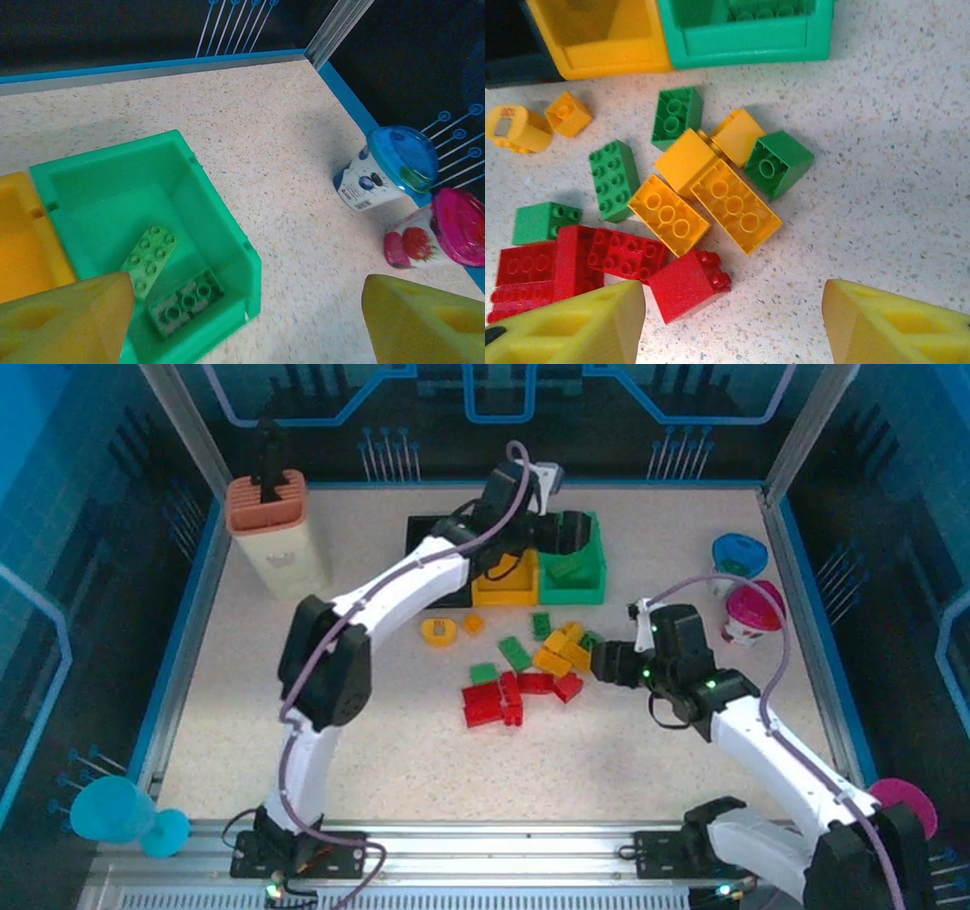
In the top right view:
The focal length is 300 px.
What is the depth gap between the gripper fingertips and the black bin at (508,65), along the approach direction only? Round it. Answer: 25 centimetres
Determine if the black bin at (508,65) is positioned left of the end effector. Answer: Yep
